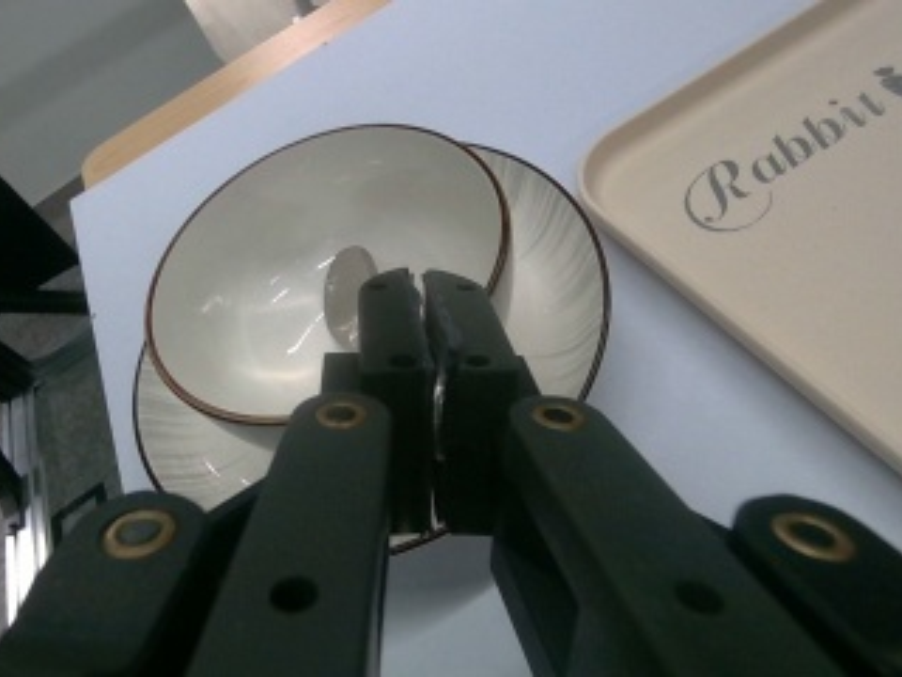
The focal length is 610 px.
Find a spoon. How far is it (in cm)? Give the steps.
Position in the image: (350, 269)
Opposite edges: (334, 338), (358, 245)
Size in pixels = sqrt((358 - 334)**2 + (338 - 245)**2) = 96 px
Physical size ~ 3.5 cm
Distance from the camera = focal length * physical size / size in pixels = 610 * 3.5 / 96 = 22.2 cm
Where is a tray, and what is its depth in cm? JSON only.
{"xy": [779, 187], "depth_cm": 22.7}
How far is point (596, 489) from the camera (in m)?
0.07
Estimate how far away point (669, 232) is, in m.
0.23
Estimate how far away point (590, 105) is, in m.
0.29
